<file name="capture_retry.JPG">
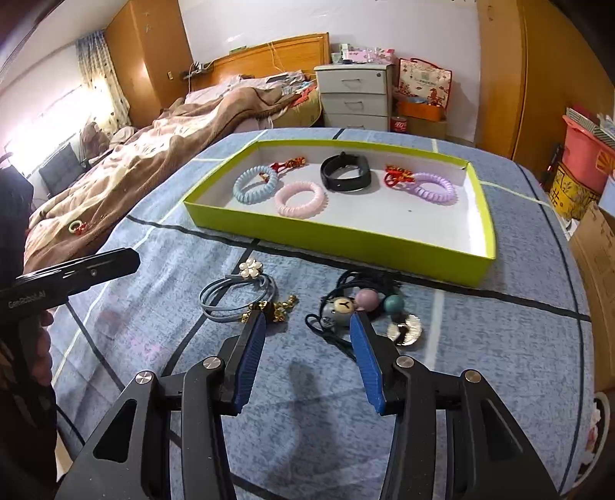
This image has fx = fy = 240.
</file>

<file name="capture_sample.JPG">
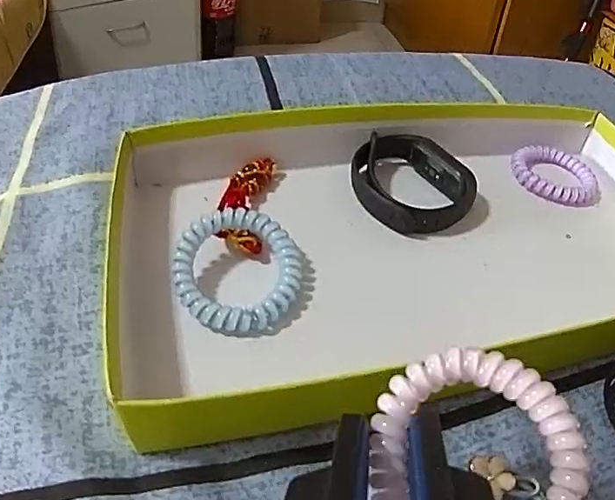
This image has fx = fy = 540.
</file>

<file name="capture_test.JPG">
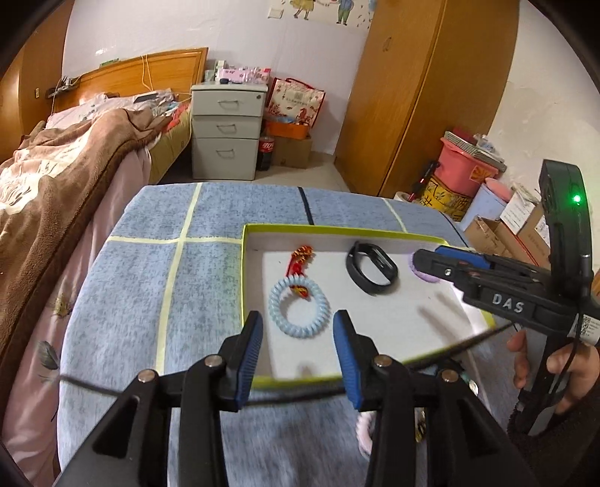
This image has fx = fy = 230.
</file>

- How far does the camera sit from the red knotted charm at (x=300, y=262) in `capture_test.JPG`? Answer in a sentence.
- The red knotted charm at (x=300, y=262) in `capture_test.JPG` lies at roughly 23.2 cm from the camera.
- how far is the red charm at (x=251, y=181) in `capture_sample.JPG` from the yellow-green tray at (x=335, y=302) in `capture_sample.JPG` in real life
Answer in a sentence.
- Measured point to point, the yellow-green tray at (x=335, y=302) in `capture_sample.JPG` and the red charm at (x=251, y=181) in `capture_sample.JPG` are 7.8 cm apart.
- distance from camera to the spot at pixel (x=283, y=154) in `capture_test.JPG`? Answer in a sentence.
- The distance between the lens and the spot at pixel (x=283, y=154) in `capture_test.JPG` is 146.2 cm.
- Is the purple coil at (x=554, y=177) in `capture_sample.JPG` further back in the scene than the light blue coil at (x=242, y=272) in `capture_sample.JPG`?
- Yes.
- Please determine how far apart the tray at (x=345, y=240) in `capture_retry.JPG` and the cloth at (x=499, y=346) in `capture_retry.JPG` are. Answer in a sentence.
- The tray at (x=345, y=240) in `capture_retry.JPG` and the cloth at (x=499, y=346) in `capture_retry.JPG` sit about 13.3 cm from each other.
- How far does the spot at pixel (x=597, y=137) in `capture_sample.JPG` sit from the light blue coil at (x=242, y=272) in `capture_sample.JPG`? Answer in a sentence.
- The light blue coil at (x=242, y=272) in `capture_sample.JPG` and the spot at pixel (x=597, y=137) in `capture_sample.JPG` sit about 23.5 cm from each other.
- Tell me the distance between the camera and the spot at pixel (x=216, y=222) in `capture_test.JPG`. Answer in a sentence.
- The spot at pixel (x=216, y=222) in `capture_test.JPG` appears at a camera distance of 26.1 cm.
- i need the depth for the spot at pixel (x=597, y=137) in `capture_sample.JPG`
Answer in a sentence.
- The camera sees the spot at pixel (x=597, y=137) in `capture_sample.JPG` at a depth of 29.6 cm.
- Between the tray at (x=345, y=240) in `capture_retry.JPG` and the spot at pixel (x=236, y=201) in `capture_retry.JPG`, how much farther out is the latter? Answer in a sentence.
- How much farther the spot at pixel (x=236, y=201) in `capture_retry.JPG` is than the tray at (x=345, y=240) in `capture_retry.JPG` from the camera: 9.4 cm.
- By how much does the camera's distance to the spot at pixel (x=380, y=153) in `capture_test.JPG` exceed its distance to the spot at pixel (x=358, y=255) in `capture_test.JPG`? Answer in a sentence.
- The range offset of the spot at pixel (x=380, y=153) in `capture_test.JPG` beyond the spot at pixel (x=358, y=255) in `capture_test.JPG` is 77.7 cm.
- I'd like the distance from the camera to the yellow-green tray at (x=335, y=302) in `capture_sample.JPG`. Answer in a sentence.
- The yellow-green tray at (x=335, y=302) in `capture_sample.JPG` lies at roughly 21.5 cm from the camera.
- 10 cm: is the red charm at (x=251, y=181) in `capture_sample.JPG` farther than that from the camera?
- Yes.
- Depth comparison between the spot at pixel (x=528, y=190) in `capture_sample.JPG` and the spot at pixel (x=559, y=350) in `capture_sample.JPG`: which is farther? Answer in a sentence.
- Comparing how far the spot at pixel (x=528, y=190) in `capture_sample.JPG` and the spot at pixel (x=559, y=350) in `capture_sample.JPG` are from the camera, the farther is the spot at pixel (x=528, y=190) in `capture_sample.JPG`.
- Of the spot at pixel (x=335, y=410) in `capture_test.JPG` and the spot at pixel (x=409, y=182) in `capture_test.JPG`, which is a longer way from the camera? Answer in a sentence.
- Between the spot at pixel (x=409, y=182) in `capture_test.JPG` and the spot at pixel (x=335, y=410) in `capture_test.JPG`, the one that lies farther from the camera is the spot at pixel (x=409, y=182) in `capture_test.JPG`.
